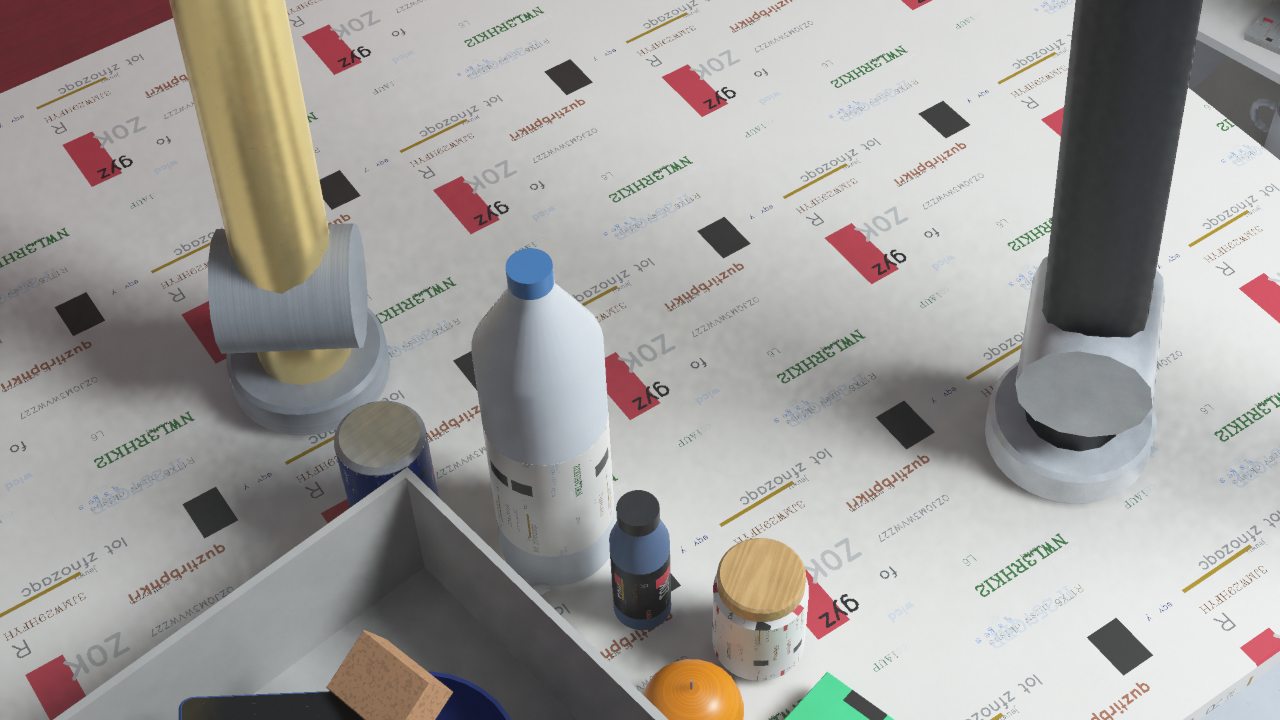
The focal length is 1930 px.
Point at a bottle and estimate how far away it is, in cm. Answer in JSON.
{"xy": [545, 425], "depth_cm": 128.1}
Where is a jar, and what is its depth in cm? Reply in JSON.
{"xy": [760, 609], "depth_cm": 131.0}
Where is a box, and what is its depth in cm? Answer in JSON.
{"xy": [387, 683], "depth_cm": 125.8}
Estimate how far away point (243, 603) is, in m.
1.307
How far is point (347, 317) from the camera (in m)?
1.443
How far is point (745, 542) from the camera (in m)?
1.344
